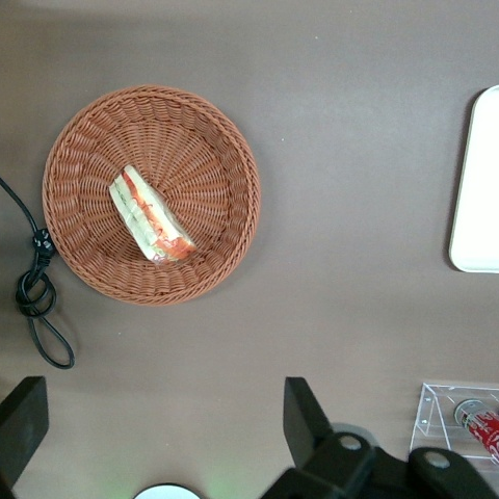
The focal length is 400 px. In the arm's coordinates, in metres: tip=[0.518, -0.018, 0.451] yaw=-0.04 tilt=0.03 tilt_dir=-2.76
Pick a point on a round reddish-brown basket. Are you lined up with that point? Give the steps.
Round reddish-brown basket: at (206, 134)
Where the gripper would land: (194, 244)
Gap right in the picture: about 0.015 m
Gap up in the picture: about 0.145 m
Picture right, in the arm's axes = (cos(yaw), sin(yaw)) = (cos(-0.04), sin(-0.04)) = (0.999, -0.040)
Picture up, in the arm's axes = (-sin(yaw), cos(yaw)) = (0.040, 0.999)
Move = gap right * picture right + gap up * picture up = 0.015 * (0.999, -0.040) + 0.145 * (0.040, 0.999) = (0.021, 0.144) m
Target = tip + move = (0.518, -0.018) + (0.021, 0.144) = (0.539, 0.126) m
Length of the move = sqrt(0.021^2 + 0.144^2) = 0.146 m
Lined up (within 0.02 m)? 0.146 >= 0.02, so no
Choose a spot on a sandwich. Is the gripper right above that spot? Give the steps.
Sandwich: at (150, 214)
Where the gripper would land: (194, 244)
Gap right in the picture: about -0.055 m
Gap up in the picture: about 0.042 m
Picture right, in the arm's axes = (cos(yaw), sin(yaw)) = (cos(-0.04), sin(-0.04)) = (0.999, -0.040)
Picture up, in the arm's axes = (-sin(yaw), cos(yaw)) = (0.040, 0.999)
Move = gap right * picture right + gap up * picture up = -0.055 * (0.999, -0.040) + 0.042 * (0.040, 0.999) = (-0.053, 0.044) m
Target = tip + move = (0.518, -0.018) + (-0.053, 0.044) = (0.465, 0.026) m
Length of the move = sqrt((-0.053)^2 + 0.044^2) = 0.069 m
Lined up (within 0.02 m)? 0.069 >= 0.02, so no
